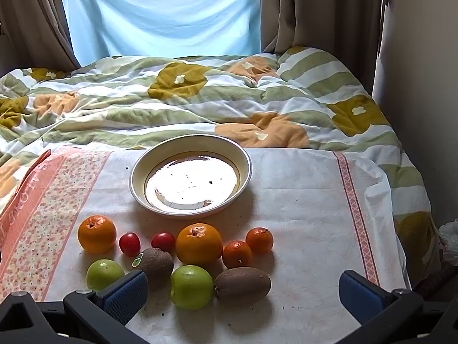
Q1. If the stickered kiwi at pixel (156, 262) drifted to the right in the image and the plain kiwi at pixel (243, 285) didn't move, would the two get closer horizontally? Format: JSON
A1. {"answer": "yes"}

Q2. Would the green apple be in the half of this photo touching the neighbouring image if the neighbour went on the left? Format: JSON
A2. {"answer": "yes"}

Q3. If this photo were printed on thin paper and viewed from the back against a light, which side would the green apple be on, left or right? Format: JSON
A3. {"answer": "right"}

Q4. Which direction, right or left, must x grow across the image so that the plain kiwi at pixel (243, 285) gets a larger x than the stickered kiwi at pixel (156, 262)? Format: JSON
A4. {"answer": "right"}

